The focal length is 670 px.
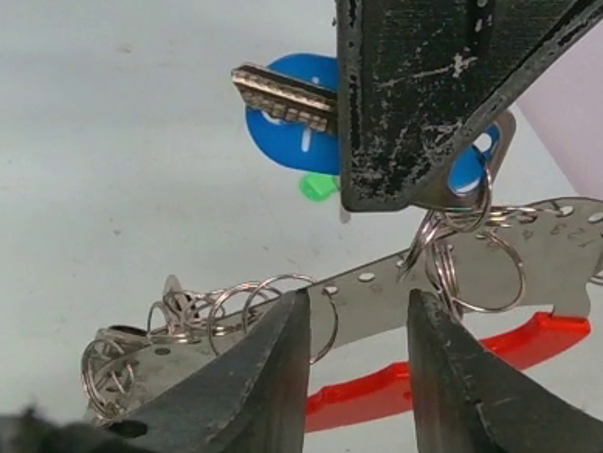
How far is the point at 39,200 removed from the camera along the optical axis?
1.298 ft

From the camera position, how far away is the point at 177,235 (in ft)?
1.393

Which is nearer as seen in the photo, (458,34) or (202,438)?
(202,438)

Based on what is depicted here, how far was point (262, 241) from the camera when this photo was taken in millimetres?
455

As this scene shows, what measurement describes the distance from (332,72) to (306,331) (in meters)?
0.048

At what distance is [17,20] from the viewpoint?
479 mm

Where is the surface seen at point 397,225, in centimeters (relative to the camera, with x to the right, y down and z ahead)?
(7.8, -0.1, 52.9)

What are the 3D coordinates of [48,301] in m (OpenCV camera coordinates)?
(-0.131, 0.039, 0.359)

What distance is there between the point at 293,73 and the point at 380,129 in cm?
1.9

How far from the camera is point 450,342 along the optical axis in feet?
0.350

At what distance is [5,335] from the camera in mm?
339

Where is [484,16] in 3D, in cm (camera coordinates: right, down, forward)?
(3.0, -3.4, 10.5)

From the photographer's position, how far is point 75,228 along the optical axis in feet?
1.296

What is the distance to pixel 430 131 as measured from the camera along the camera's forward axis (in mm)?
115

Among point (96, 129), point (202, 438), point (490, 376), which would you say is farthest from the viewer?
point (96, 129)

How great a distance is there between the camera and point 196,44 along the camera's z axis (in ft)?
1.819

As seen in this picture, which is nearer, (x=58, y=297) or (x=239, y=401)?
(x=239, y=401)

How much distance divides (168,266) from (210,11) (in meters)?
0.280

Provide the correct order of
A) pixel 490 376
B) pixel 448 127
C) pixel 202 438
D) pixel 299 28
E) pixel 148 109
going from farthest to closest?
pixel 299 28 > pixel 148 109 > pixel 448 127 > pixel 490 376 > pixel 202 438

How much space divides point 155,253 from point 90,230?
3.9cm

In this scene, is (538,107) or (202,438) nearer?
(202,438)

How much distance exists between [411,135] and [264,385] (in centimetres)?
5.1
